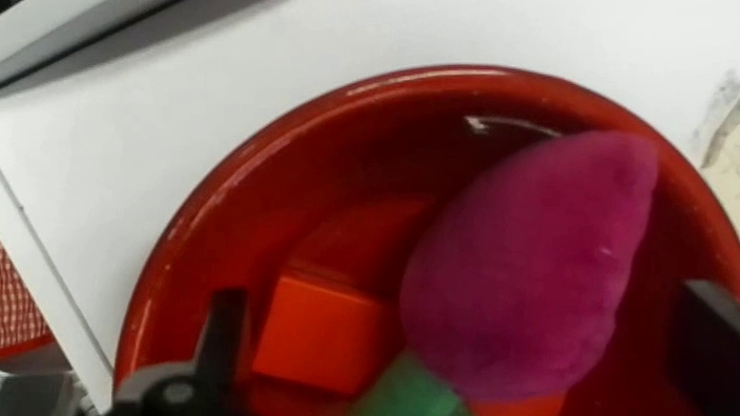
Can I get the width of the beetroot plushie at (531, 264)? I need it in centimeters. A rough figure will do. 5 centimeters.
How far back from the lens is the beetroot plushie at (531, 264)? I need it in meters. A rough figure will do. 0.17 meters.
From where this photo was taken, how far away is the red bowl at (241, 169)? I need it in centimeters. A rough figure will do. 17 centimeters.
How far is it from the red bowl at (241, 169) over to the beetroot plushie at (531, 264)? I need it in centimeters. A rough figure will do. 7 centimeters.
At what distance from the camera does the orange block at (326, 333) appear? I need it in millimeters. 215 millimeters.
